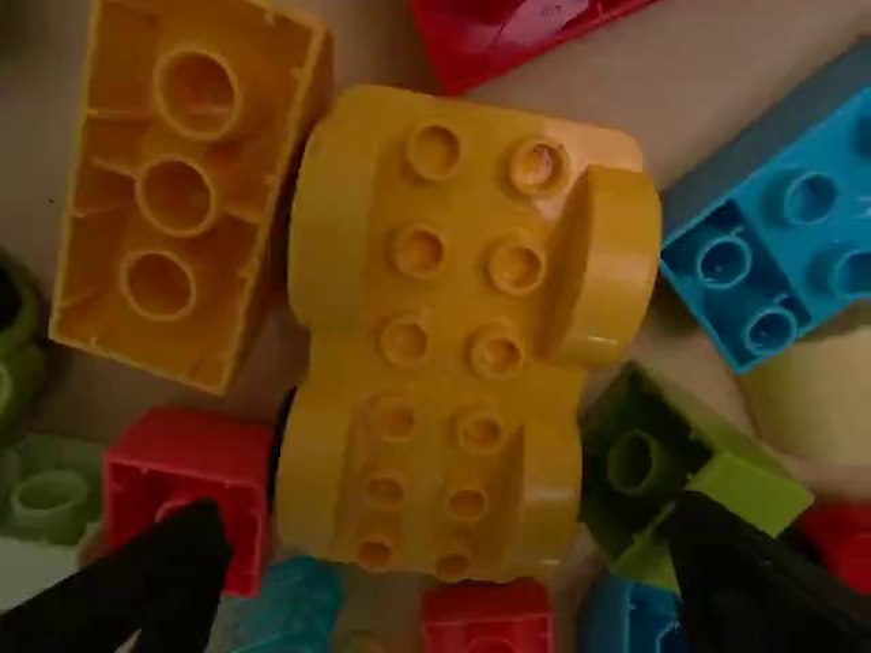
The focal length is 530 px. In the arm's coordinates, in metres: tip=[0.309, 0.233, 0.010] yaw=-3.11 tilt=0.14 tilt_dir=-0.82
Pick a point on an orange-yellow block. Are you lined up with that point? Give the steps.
Orange-yellow block: pixel (176, 189)
Where the gripper would land: (452, 507)
Gap right in the picture ≈ -0.046 m
Gap up in the picture ≈ 0.057 m
Picture right, in the arm's axes = (cos(yaw), sin(yaw)) = (cos(-3.11), sin(-3.11)) = (-1.000, -0.032)
Picture up, in the arm's axes = (-sin(yaw), cos(yaw)) = (0.032, -1.000)
Move = gap right × picture right + gap up × picture up = -0.046 × (-1.000, -0.032) + 0.057 × (0.032, -1.000) = (0.048, -0.056) m
Target = tip + move = (0.309, 0.233) + (0.048, -0.056) = (0.357, 0.177) m
Distance to move = √(0.048² + (-0.056)²) = 0.074 m
Lined up (within 0.02 m)? 0.074 ≥ 0.02, so no
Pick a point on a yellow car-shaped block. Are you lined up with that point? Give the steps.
Yellow car-shaped block: pixel (444, 327)
Where the gripper would land: (452, 507)
Gap right in the picture ≈ -0.001 m
Gap up in the picture ≈ 0.035 m
Picture right, in the arm's axes = (cos(yaw), sin(yaw)) = (cos(-3.11), sin(-3.11)) = (-1.000, -0.032)
Picture up, in the arm's axes = (-sin(yaw), cos(yaw)) = (0.032, -1.000)
Move = gap right × picture right + gap up × picture up = -0.001 × (-1.000, -0.032) + 0.035 × (0.032, -1.000) = (0.002, -0.035) m
Target = tip + move = (0.309, 0.233) + (0.002, -0.035) = (0.311, 0.198) m
Distance to move = √(0.002² + (-0.035)²) = 0.035 m
Lined up (within 0.02 m)? 0.035 ≥ 0.02, so no
